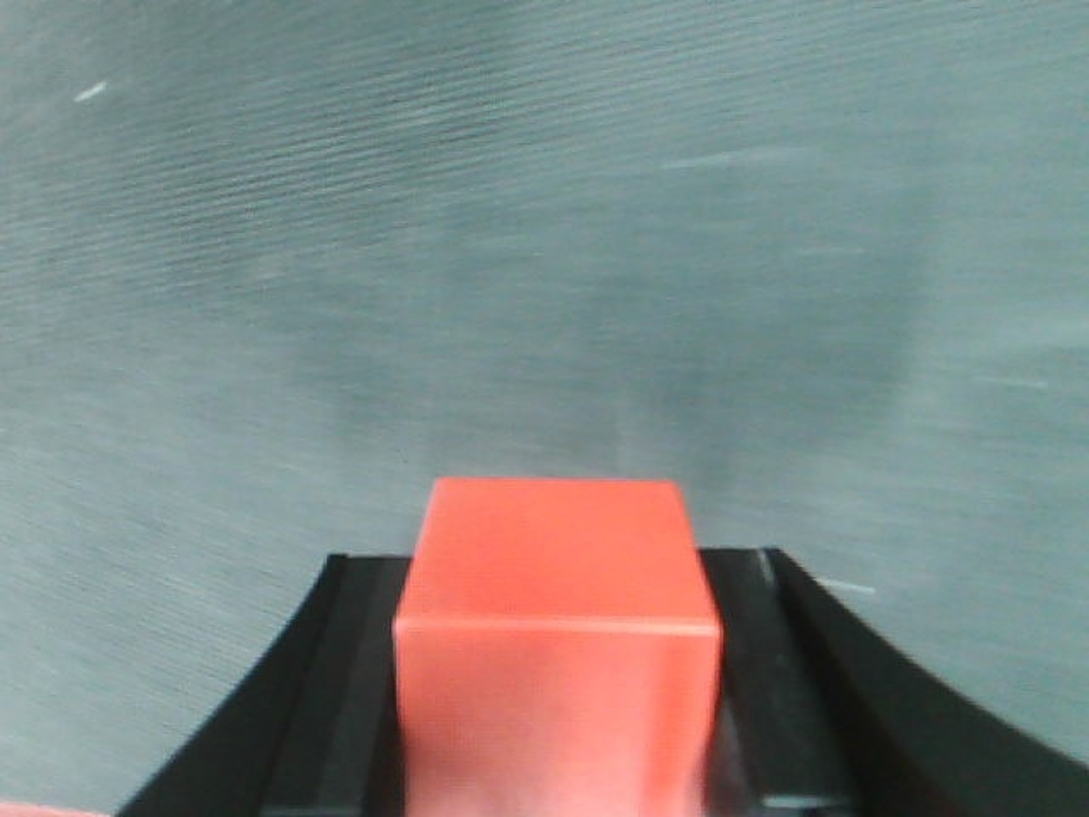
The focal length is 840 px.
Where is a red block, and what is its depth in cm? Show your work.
Position in the image: (557, 630)
Endpoints: (395, 647), (720, 647)
Size in the image = 720 - 395 = 325 px
Physical size ≈ 3.3 cm
Distance from the camera = focal length · physical size / size in the image = 840 · 3.3 / 325 = 8.5 cm
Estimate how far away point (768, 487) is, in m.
0.154
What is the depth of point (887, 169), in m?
0.138
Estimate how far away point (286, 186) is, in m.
0.138
